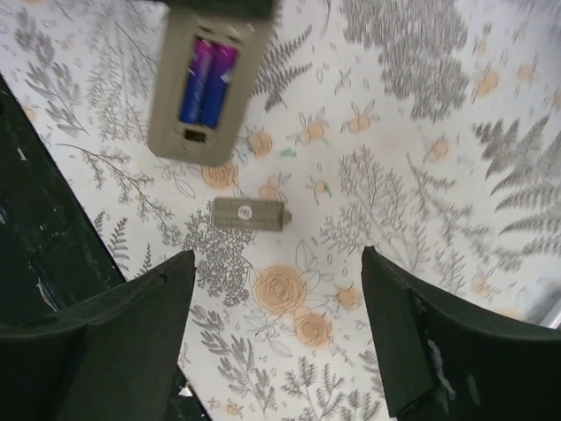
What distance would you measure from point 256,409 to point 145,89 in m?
0.28

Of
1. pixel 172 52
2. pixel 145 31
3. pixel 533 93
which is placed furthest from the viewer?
pixel 145 31

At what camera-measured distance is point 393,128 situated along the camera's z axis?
261 millimetres

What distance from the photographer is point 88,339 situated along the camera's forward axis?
0.222 feet

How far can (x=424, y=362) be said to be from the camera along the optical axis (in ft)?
0.28

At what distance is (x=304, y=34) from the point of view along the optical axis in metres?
0.26

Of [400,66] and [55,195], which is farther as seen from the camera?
[55,195]

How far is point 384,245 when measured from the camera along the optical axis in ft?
0.88

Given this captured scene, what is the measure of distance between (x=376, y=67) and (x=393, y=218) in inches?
4.48

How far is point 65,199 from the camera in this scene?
0.957 feet

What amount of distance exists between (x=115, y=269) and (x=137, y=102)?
0.457ft

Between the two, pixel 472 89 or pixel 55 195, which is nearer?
pixel 472 89

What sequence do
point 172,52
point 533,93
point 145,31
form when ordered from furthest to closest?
point 145,31, point 533,93, point 172,52

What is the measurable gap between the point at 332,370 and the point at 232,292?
0.337 feet

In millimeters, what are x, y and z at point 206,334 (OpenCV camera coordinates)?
(-61, 102, 286)

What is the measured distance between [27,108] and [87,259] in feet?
0.44

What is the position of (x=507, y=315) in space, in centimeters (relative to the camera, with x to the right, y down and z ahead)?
(17.4, 8.0, 26.3)

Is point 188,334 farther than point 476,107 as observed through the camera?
Yes

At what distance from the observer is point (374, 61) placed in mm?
259

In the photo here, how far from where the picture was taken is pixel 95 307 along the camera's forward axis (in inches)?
3.35

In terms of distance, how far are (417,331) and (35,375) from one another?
0.08 meters

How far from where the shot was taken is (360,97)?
0.26m

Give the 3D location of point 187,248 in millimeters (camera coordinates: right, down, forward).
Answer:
(-75, 31, 282)
